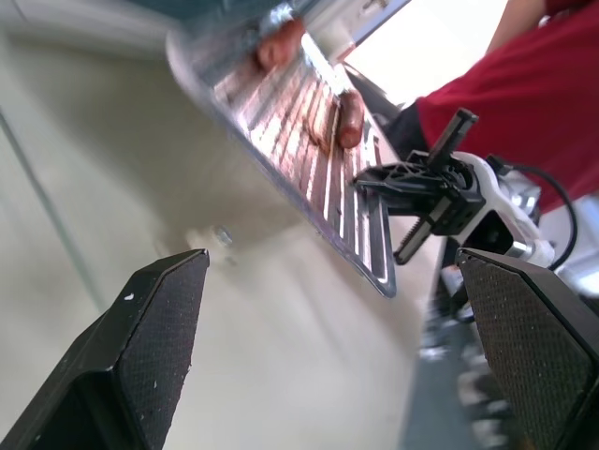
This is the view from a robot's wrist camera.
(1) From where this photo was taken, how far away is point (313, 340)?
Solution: 25.6 centimeters
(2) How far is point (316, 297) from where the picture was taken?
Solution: 28.3 centimeters
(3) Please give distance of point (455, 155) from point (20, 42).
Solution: 28.7 centimeters
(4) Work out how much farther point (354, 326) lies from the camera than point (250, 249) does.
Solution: 5.7 centimeters
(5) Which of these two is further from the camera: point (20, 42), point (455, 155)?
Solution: point (455, 155)
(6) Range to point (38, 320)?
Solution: 13.8 centimeters
